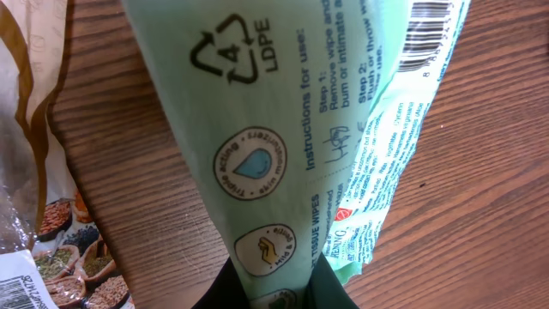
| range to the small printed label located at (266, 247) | 64 mm |
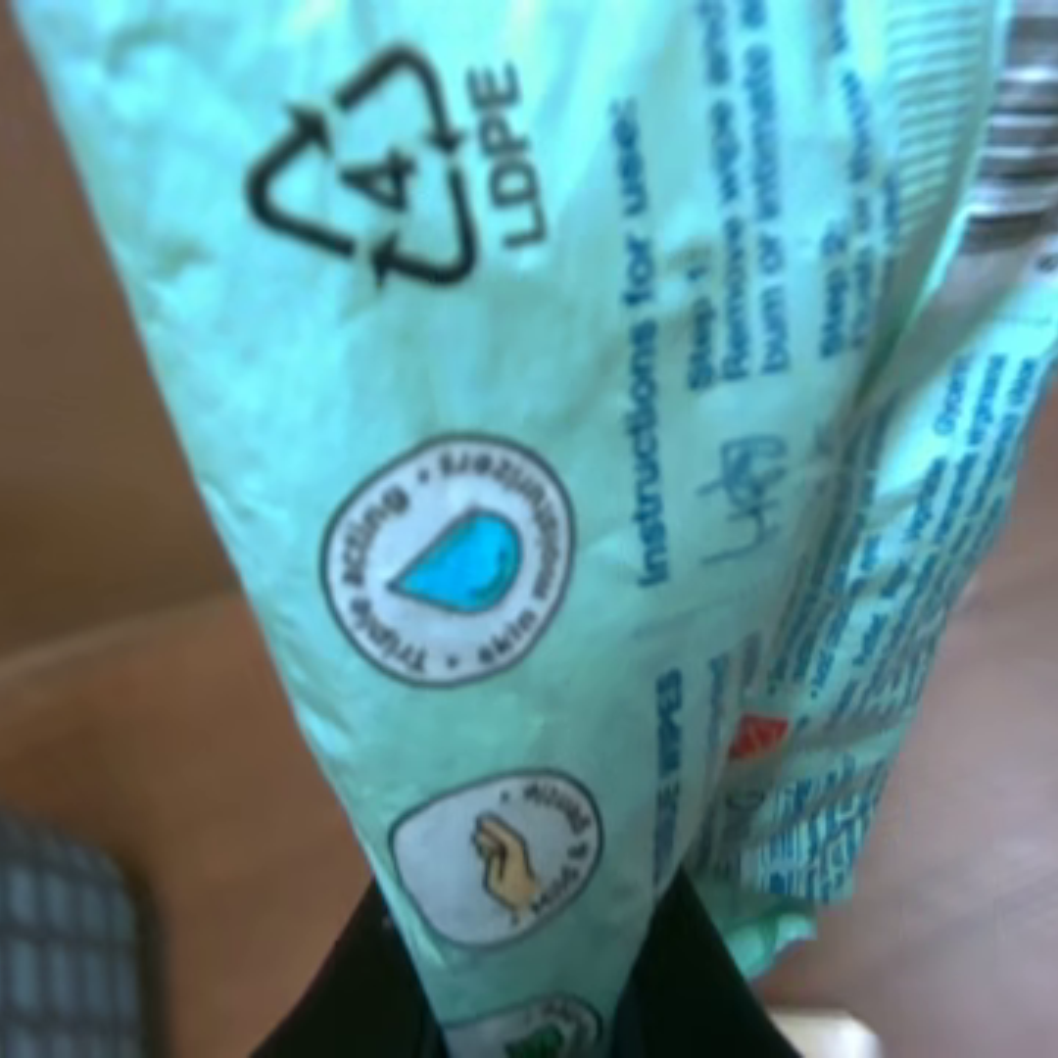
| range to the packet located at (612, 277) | 50 mm |
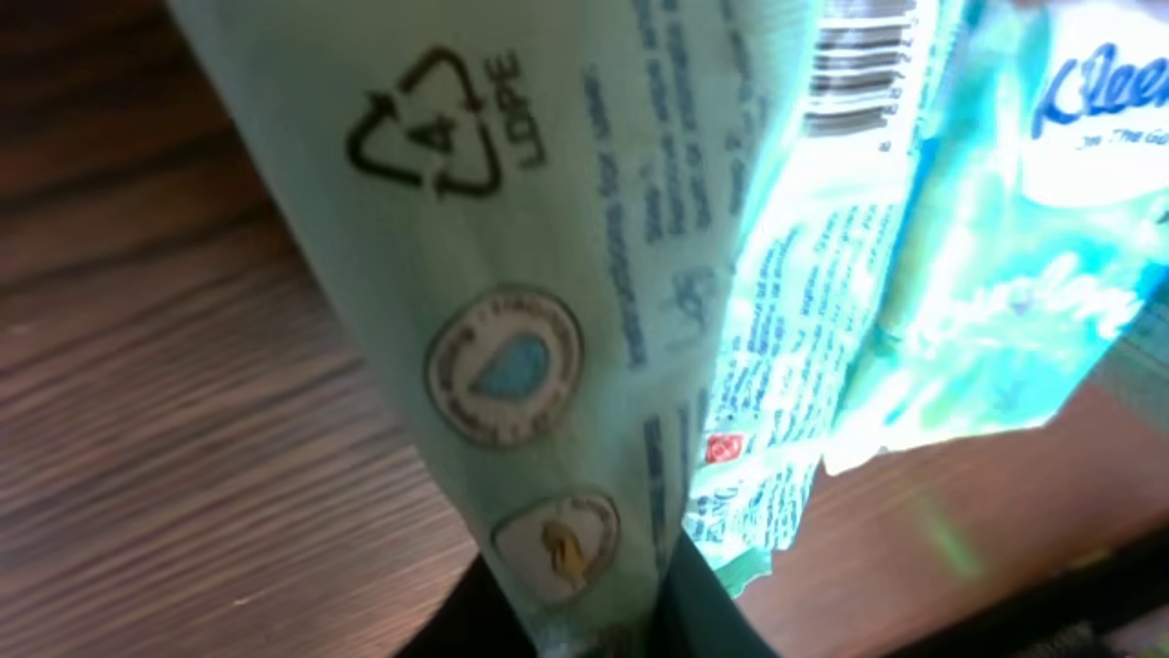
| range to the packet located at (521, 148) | 47 mm |
